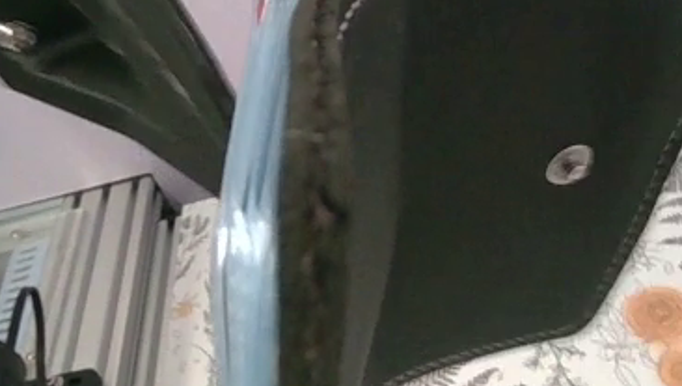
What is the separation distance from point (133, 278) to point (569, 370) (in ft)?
1.113

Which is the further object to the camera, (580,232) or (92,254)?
(92,254)

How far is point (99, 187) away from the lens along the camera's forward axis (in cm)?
73.2

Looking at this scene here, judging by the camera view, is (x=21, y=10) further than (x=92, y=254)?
No

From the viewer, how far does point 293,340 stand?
6.8 cm

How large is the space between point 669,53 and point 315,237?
3.87 inches

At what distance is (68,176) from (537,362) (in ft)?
1.475

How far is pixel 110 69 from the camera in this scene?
145mm

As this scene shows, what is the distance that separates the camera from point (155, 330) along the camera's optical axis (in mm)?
600

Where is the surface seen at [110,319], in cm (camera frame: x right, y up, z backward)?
(-18.0, -9.9, -61.1)

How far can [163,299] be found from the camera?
63.4 cm

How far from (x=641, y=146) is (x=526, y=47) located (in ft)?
0.112

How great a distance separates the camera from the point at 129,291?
62.6 cm

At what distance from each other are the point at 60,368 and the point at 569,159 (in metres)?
0.524

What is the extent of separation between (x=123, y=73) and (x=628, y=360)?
41.1 centimetres

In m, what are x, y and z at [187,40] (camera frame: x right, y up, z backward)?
(-0.023, 0.023, -0.117)

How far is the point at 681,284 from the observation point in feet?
1.659

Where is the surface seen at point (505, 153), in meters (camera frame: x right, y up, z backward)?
(0.028, 0.007, -0.142)

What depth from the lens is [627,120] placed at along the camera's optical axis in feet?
0.479

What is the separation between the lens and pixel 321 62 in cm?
7.5
